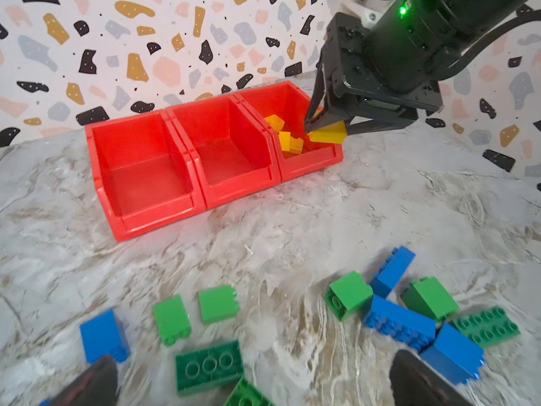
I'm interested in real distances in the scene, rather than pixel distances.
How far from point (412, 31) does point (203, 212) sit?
0.314 m

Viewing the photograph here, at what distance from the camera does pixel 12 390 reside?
242 millimetres

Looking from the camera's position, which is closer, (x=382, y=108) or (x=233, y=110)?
(x=382, y=108)

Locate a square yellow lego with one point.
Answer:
[329, 134]

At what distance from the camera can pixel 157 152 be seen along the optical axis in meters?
0.476

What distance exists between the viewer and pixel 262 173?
0.415 metres

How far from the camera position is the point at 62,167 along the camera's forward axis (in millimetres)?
450

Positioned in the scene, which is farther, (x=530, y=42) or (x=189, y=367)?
(x=530, y=42)

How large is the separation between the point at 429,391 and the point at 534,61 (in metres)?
0.673

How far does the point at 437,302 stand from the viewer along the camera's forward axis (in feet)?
1.021

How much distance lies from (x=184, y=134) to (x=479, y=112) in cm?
60.2

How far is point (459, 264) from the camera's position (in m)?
0.385

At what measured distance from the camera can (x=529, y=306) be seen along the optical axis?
35.3 cm

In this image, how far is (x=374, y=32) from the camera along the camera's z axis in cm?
22.2

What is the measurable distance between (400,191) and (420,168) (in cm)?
7.9

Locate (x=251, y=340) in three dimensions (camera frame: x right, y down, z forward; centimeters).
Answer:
(-2.1, 14.0, 29.6)

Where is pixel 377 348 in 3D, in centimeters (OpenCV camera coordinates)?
(11.5, 14.8, 30.3)

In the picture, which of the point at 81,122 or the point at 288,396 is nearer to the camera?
the point at 288,396
